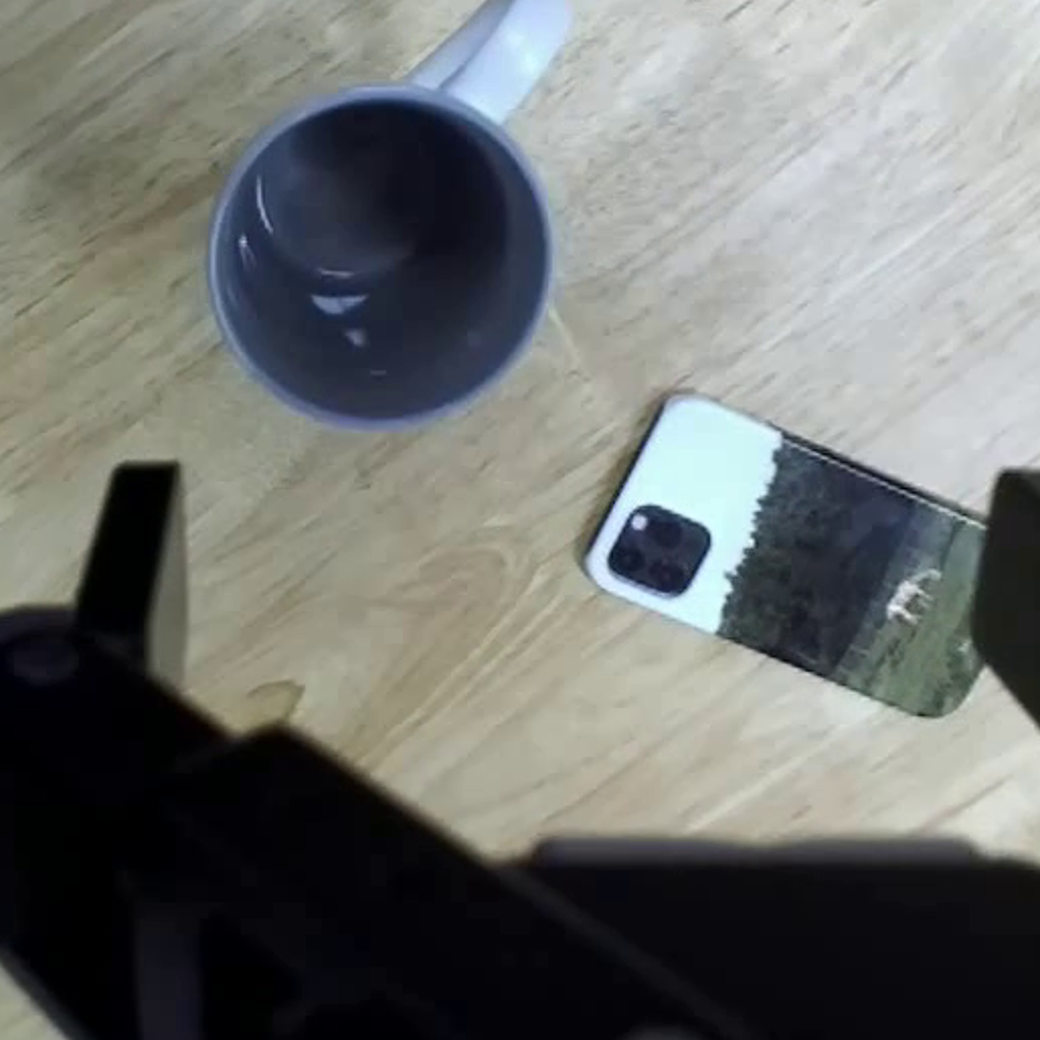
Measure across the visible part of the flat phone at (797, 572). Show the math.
Actual span ≈ 7.5 cm
Edges: (763, 654), (847, 457)
Apparent span = √((847 − 763)² + (654 − 457)²) = 214 px
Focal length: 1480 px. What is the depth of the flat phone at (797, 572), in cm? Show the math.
Distance from the camera = focal length × actual span / apparent span = 1480 × 7.5 / 214 = 51.9 cm
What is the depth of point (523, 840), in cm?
54.6
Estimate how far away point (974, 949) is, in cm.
8.8
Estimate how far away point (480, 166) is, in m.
0.398
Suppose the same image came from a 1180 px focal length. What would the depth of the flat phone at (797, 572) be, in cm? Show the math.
Distance from the camera = focal length × actual span / apparent span = 1180 × 7.5 / 214 = 41.4 cm
